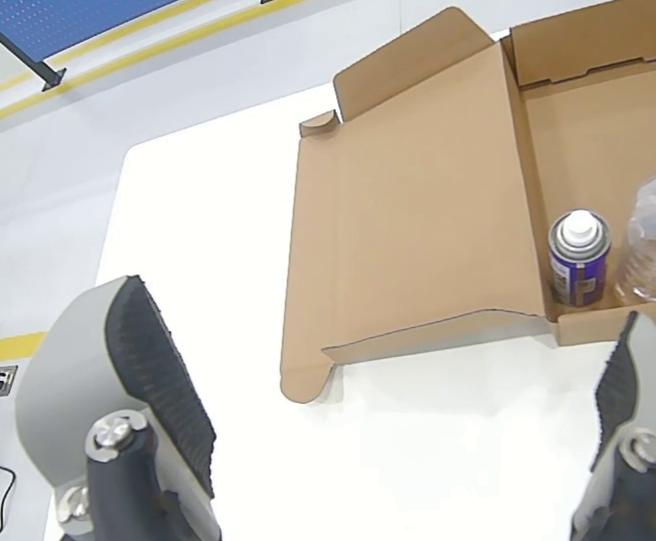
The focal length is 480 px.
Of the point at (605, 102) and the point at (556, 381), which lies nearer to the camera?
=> The point at (556, 381), it seems.
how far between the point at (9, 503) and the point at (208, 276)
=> About 1561 mm, straight-line.
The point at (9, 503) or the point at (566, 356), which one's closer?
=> Should be the point at (566, 356).
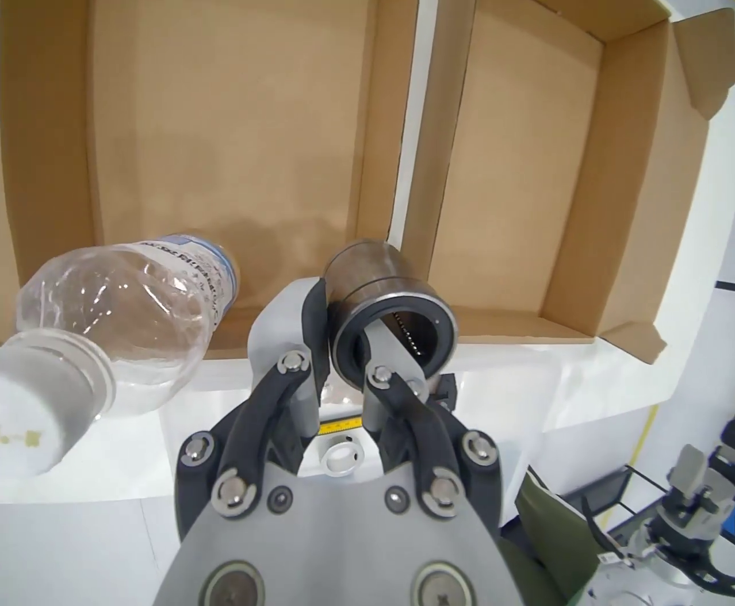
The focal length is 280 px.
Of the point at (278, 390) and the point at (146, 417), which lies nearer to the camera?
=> The point at (278, 390), it seems.
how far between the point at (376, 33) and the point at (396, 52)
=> About 50 mm, straight-line.
